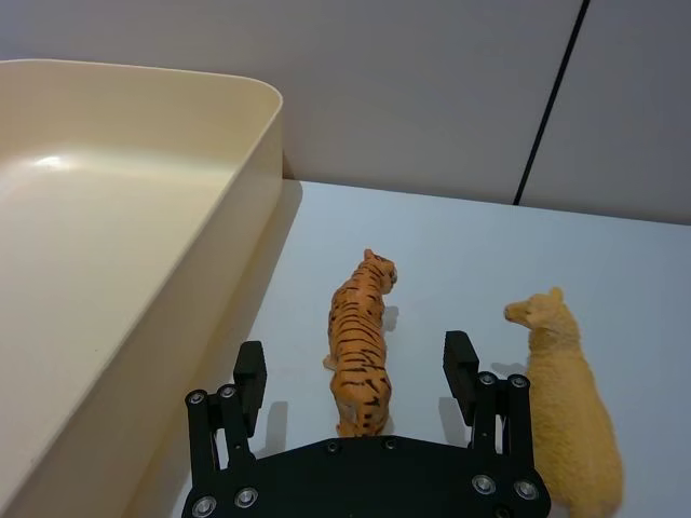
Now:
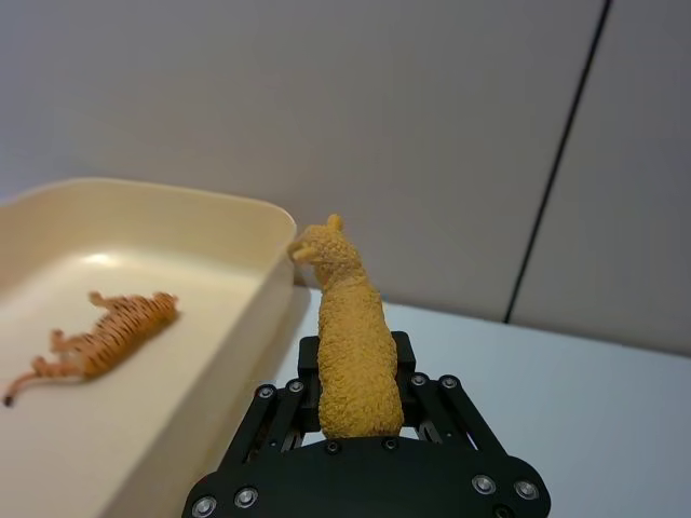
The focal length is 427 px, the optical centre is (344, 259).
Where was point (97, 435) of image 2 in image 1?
[74, 343]
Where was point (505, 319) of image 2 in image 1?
[515, 202]
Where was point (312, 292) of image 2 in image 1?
[303, 188]
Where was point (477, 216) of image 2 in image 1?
[489, 79]
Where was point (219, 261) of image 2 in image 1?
[193, 156]
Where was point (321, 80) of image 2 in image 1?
out of view
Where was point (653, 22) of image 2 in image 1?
out of view
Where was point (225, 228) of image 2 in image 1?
[196, 114]
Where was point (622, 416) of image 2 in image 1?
[642, 288]
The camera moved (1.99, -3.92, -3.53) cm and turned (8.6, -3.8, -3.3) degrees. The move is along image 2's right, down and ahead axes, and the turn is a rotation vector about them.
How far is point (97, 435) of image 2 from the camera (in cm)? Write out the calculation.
Match in image 1: (74, 343)
Lens distortion: small
Corrected for the turn = (74, 343) rotated by (-8.6, 3.8, 3.3) degrees = (97, 392)
Disparity in y = 392 - 435 = -43 px
Pixels from centre = 392 - 259 = 133 px
Depth = (focal length · move down - pixels from centre · move ahead) / disparity = (427 · (-3.92) - 133 · (-3.53)) / (-43) = (-1673.84 - (-469.49)) / (-43) = -1204.35 / (-43) = 28.0 cm
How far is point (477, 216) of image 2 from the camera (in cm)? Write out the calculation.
Match in image 1: (489, 79)
Lens distortion: small
Corrected for the turn = (489, 79) rotated by (-8.6, 3.8, 3.3) degrees = (522, 156)
Disparity in y = 156 - 216 = -60 px
Pixels from centre = 156 - 259 = -103 px
Depth = (focal length · move down - pixels from centre · move ahead) / disparity = (427 · (-3.92) - (-103) · (-3.53)) / (-60) = (-1673.84 - 363.59) / (-60) = -2037.43 / (-60) = 34.0 cm
